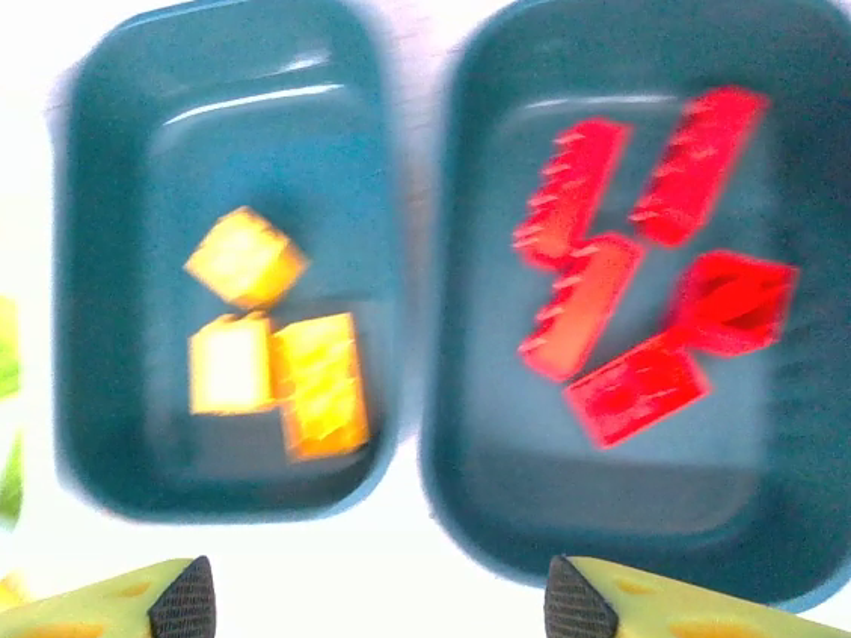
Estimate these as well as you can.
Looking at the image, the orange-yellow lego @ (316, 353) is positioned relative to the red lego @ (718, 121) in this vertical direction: down.
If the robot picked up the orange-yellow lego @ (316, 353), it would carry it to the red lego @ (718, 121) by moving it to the right in the frame.
